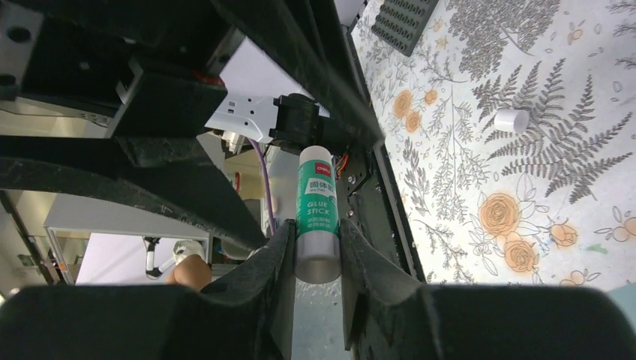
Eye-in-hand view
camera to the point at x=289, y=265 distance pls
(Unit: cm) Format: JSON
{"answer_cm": 11.1}
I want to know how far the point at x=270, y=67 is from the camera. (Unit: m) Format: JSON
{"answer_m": 0.796}
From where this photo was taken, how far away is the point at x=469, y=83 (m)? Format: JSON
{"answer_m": 0.352}
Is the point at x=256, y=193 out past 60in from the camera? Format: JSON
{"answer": false}
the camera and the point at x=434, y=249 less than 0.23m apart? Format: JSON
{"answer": false}
